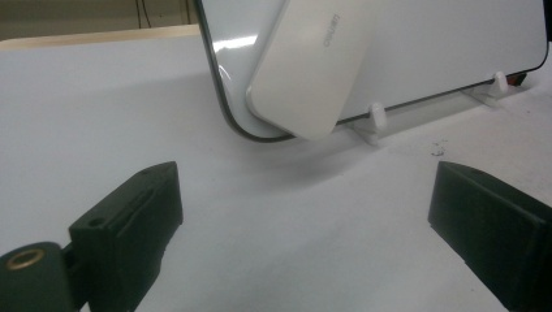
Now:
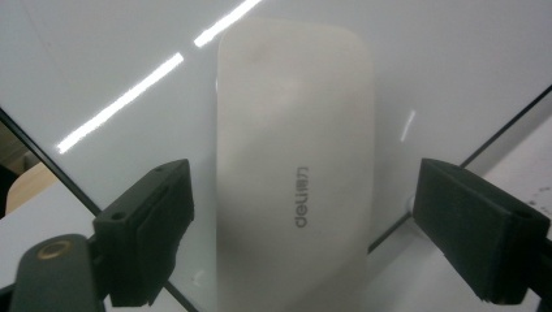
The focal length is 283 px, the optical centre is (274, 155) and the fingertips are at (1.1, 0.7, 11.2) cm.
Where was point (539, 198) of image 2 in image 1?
[441, 144]
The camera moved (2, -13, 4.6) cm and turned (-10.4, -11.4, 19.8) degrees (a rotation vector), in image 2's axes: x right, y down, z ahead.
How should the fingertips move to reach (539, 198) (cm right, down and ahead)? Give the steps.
Same point in image 1: (441, 144)
Lens distortion: small
With the camera's turn undone = (441, 144) rotated by (10.4, 11.4, -19.8) degrees = (511, 7)
Shift in y = 7 - 198 = -191 px
Pixels from centre = 7 - 155 = -148 px
Depth = (focal length * move down - pixels from centre * move ahead) / shift = (283 * (-13) - (-148) * 4.6) / (-191) = (-3679 - (-680.8)) / (-191) = -2998.2 / (-191) = 15.7 cm
Right of the camera ≈ 14.9 cm
Down from the camera ≈ 2.4 cm
From the fingertips = (right, down, depth) - fingertips = (14.9, 2.4, 15.7) - (1.1, 0.7, 11.2) = (13.8, 1.7, 4.5) cm
Between the fingers? no
